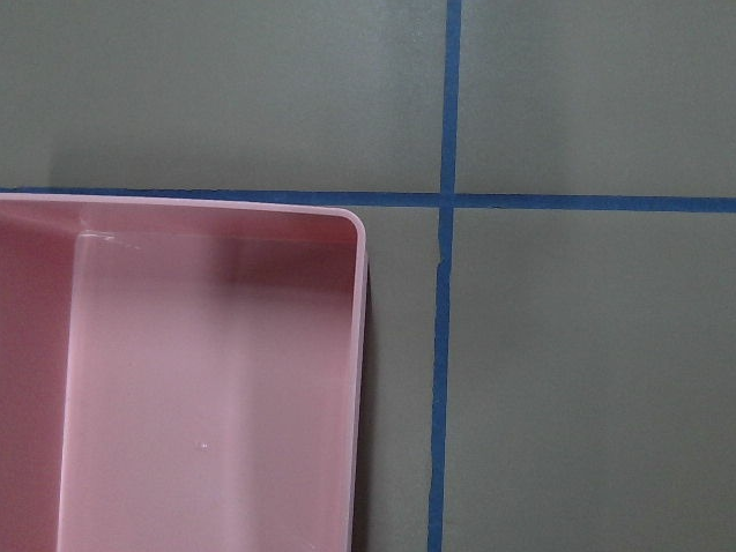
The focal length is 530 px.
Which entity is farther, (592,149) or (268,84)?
(268,84)

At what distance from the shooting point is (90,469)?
1.320ft

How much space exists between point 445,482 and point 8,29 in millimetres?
482

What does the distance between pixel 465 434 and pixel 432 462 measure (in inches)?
1.20

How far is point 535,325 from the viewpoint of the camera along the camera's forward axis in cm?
37.4

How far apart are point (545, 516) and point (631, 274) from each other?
178 millimetres

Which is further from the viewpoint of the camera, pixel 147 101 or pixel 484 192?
pixel 147 101

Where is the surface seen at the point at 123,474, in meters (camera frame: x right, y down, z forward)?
(-0.183, 0.148, 0.400)

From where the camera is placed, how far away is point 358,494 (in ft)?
1.260

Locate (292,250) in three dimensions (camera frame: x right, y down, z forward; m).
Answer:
(-0.055, -0.019, 0.390)

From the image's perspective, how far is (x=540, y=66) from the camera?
1.235 ft

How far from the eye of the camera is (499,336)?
0.376 meters

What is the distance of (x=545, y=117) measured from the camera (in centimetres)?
37.6

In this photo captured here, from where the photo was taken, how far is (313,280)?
38.8cm

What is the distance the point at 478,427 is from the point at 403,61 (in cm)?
26.8

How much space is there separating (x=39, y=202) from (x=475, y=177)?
278mm

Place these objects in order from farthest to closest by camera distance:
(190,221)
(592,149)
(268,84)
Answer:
(268,84), (592,149), (190,221)

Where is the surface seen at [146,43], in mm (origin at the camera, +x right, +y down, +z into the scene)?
(-169, -178, 407)

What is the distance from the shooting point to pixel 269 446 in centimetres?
38.9

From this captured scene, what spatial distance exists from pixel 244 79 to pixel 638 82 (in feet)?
0.924

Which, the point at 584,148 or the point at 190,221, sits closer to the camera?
the point at 190,221

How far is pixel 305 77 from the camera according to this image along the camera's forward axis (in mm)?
394

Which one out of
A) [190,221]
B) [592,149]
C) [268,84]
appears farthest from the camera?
[268,84]
